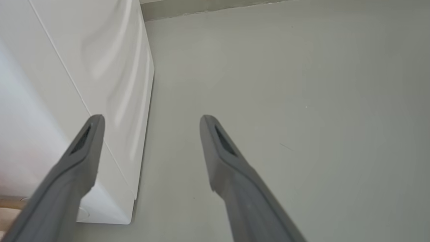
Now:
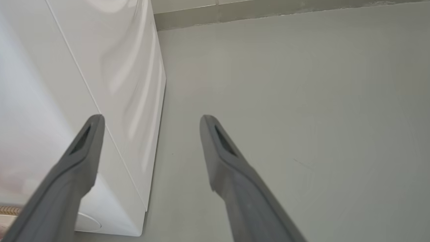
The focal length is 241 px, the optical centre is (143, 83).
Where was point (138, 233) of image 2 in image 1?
[127, 221]
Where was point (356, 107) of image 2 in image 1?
[341, 92]
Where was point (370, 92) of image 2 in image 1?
[355, 76]
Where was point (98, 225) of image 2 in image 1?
[86, 214]
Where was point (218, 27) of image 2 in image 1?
[206, 16]
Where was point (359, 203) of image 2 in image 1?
[344, 185]
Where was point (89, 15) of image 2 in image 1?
out of view
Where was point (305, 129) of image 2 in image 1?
[291, 114]
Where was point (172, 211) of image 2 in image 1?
[162, 199]
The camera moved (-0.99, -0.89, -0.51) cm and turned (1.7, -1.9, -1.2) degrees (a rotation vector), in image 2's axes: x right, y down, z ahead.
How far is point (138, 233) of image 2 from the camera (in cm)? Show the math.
In image 1: (127, 221)
Lens distortion: small
With the camera's turn undone = (127, 221) rotated by (-1.7, 1.9, 1.2) degrees = (132, 230)
Shift in x = 132 - 138 = -6 px, too small to triangulate
Estimated depth ≈ 38.5 cm
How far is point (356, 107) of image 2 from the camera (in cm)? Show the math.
In image 1: (341, 92)
Lens distortion: too large to triangulate
Estimated depth ≈ 52.6 cm
